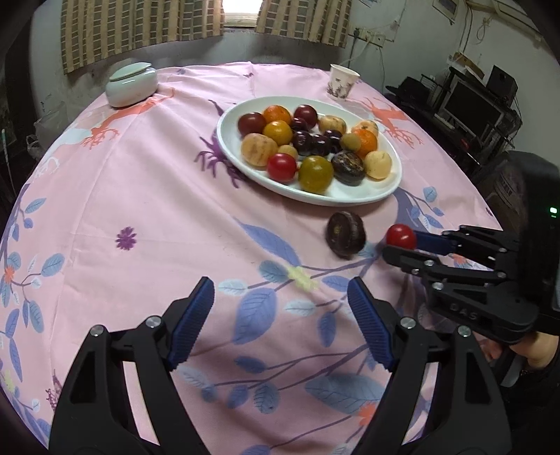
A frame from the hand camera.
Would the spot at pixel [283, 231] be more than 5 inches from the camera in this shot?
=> Yes.
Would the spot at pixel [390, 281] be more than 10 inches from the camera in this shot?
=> No.
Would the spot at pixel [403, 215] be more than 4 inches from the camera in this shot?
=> Yes.
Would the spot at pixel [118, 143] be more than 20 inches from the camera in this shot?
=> No.
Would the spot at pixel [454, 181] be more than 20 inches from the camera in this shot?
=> No.
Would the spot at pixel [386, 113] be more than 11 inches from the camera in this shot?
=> Yes.
